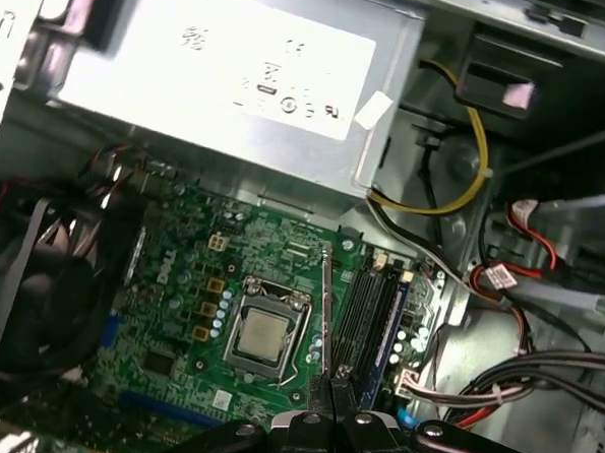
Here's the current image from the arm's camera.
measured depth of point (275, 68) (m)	0.161
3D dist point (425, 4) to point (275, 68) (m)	0.065
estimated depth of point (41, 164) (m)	0.196
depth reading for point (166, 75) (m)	0.162
